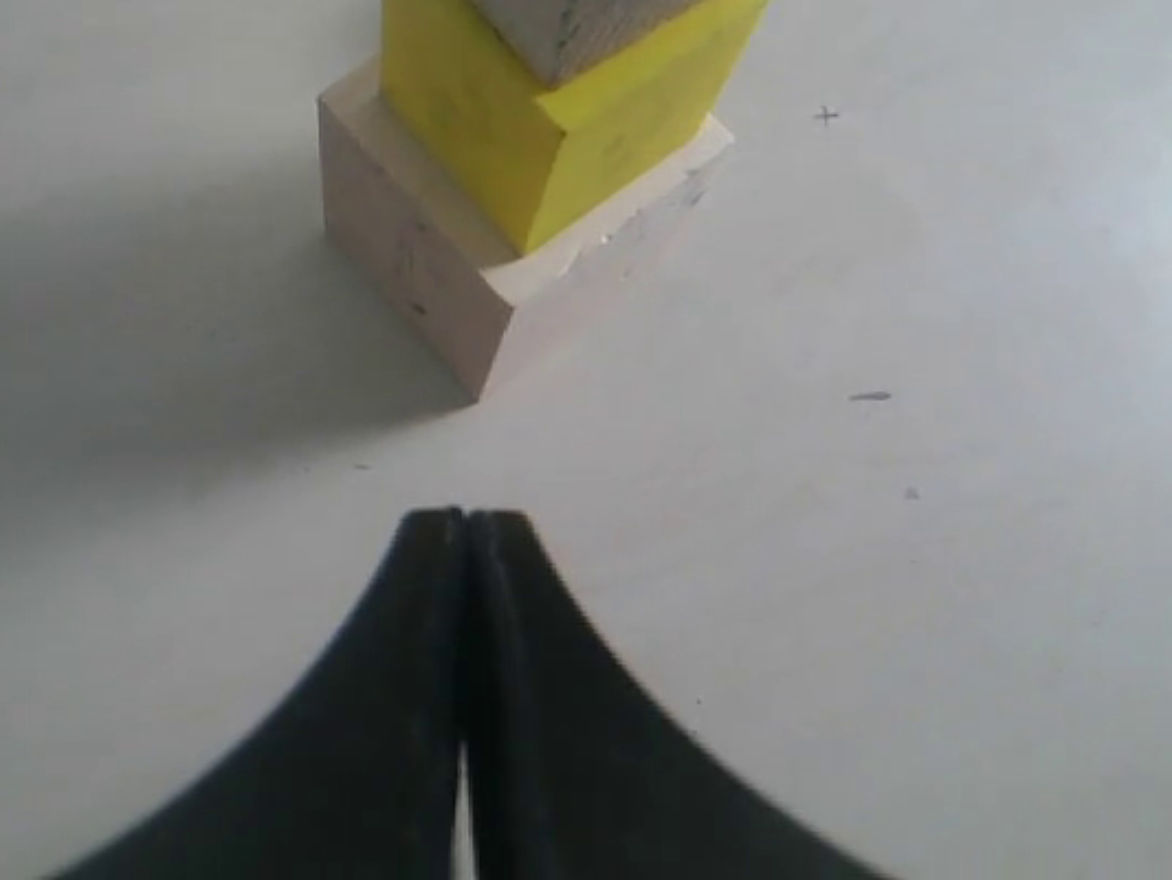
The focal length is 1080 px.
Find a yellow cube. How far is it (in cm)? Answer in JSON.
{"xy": [539, 152], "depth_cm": 22.5}
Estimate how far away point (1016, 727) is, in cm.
31.1
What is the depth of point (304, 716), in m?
0.076
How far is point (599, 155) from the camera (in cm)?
23.9
